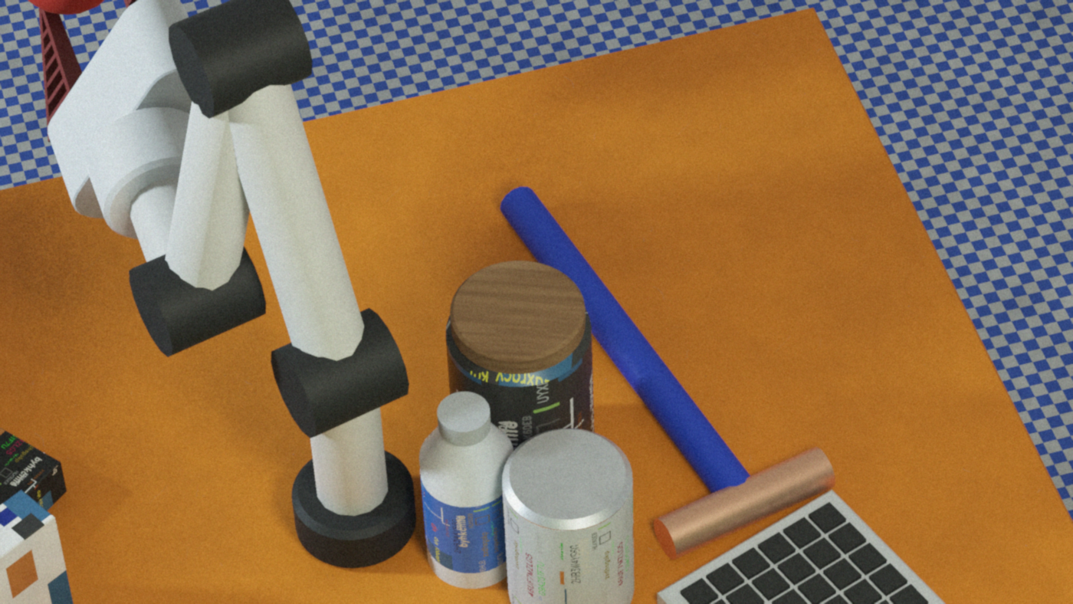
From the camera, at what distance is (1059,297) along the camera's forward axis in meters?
3.190

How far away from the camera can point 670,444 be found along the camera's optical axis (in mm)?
2116

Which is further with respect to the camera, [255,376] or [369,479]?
[255,376]

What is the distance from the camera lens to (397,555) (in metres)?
2.065

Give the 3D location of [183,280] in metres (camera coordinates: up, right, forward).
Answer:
(0.012, -0.199, 1.958)

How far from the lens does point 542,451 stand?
197.3 centimetres

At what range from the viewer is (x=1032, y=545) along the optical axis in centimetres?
205.7

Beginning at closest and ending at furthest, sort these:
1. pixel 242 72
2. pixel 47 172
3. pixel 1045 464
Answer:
1. pixel 242 72
2. pixel 1045 464
3. pixel 47 172

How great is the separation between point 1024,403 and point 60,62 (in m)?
1.244

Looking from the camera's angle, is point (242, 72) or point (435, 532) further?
point (435, 532)

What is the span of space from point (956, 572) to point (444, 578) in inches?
11.92

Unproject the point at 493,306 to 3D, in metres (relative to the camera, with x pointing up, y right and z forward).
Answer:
(-0.002, -0.025, 2.007)

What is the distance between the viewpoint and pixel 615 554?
1.975 metres

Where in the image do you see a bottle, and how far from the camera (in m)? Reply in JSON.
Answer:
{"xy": [465, 493], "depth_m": 1.980}

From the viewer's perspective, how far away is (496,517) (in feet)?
6.577

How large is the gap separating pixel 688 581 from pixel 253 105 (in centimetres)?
39.1

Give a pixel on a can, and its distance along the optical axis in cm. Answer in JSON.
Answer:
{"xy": [569, 520], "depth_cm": 194.0}

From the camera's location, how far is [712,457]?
6.812 ft

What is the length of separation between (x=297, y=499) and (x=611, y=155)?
0.367 m
